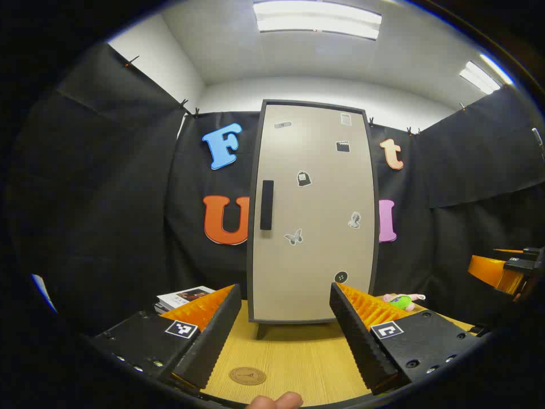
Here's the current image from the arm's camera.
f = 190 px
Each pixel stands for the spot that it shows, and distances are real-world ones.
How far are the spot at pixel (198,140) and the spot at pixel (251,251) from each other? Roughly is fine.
94 centimetres.
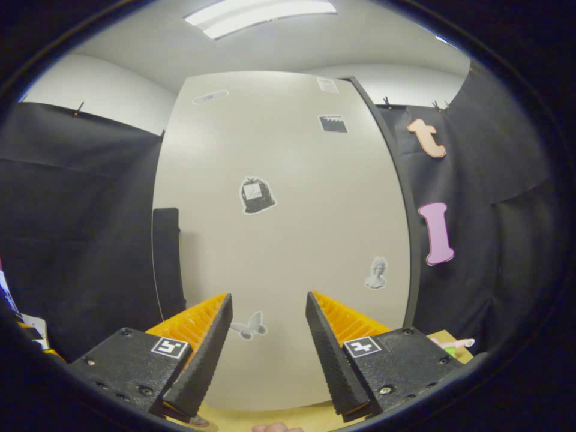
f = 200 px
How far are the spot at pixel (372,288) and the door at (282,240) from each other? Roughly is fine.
17 centimetres.
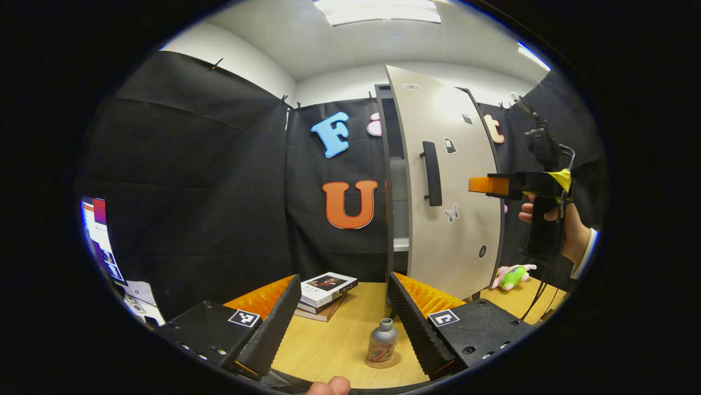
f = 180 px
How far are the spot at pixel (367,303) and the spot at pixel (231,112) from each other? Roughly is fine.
121 centimetres.
